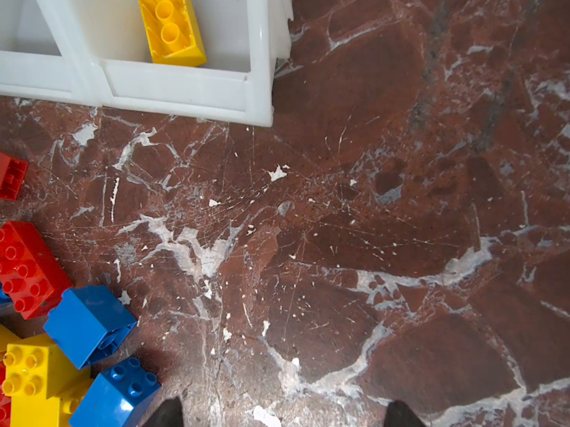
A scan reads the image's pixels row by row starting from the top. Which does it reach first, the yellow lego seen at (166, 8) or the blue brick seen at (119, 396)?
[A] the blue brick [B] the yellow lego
B
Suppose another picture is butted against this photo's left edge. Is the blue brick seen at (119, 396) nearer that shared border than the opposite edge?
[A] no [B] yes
B
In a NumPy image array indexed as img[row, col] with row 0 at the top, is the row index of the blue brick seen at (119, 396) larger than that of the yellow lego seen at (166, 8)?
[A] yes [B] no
A
